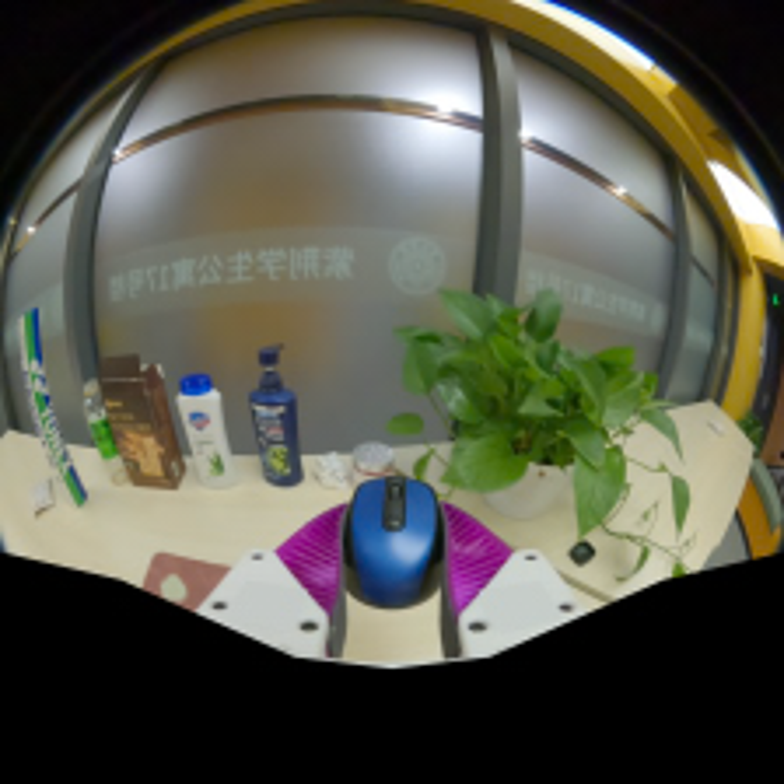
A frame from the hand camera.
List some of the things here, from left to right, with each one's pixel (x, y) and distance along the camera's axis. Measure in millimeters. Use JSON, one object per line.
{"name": "reddish brown cloth", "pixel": [176, 579], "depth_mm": 270}
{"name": "white bottle with blue cap", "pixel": [197, 400], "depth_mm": 401}
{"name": "dark blue pump bottle", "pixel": [274, 407], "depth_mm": 437}
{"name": "crumpled white tissue", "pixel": [330, 470], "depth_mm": 517}
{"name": "round clear container", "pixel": [372, 460], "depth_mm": 491}
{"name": "green potted plant", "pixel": [512, 400], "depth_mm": 407}
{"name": "small black square object", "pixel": [582, 551], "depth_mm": 354}

